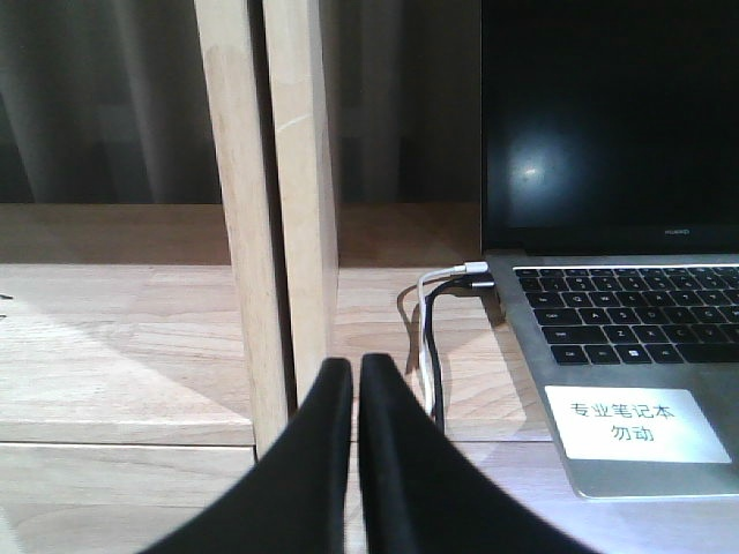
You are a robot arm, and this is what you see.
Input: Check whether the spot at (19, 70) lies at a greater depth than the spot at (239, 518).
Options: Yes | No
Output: Yes
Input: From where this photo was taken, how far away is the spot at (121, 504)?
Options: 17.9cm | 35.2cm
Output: 35.2cm
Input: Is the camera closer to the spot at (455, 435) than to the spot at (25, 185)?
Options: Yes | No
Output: Yes
